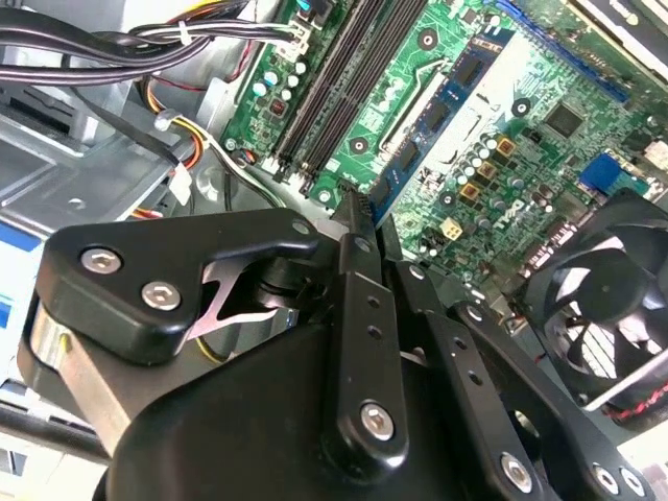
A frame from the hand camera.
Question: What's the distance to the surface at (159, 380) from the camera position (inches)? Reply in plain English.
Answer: Relative to the camera, the surface at (159, 380) sits at a depth of 2.8 inches.

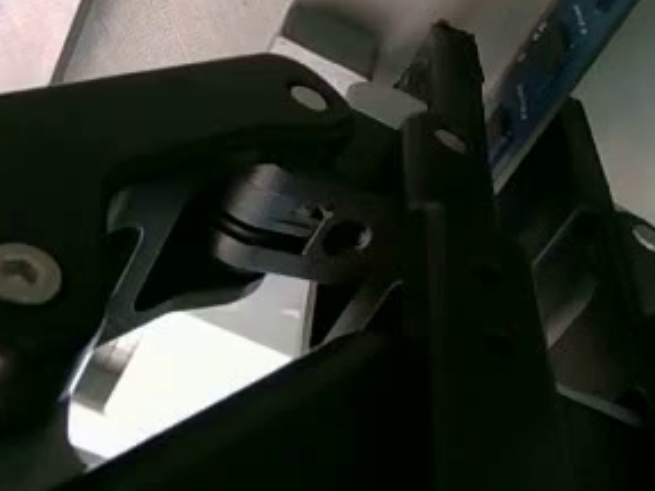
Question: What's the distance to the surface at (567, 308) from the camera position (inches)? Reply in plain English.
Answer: Relative to the camera, the surface at (567, 308) sits at a depth of 4.8 inches.

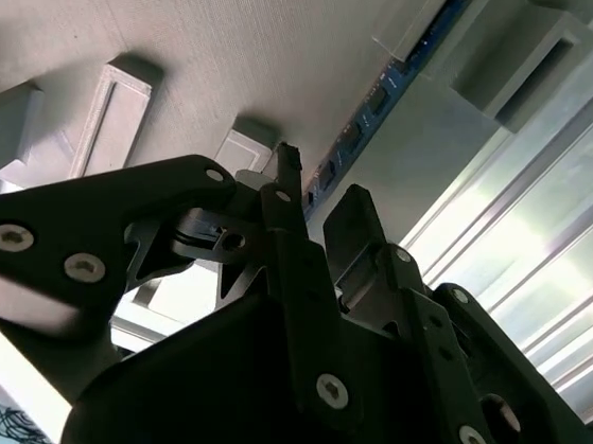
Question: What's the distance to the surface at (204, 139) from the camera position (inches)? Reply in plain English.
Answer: Relative to the camera, the surface at (204, 139) sits at a depth of 6.4 inches.

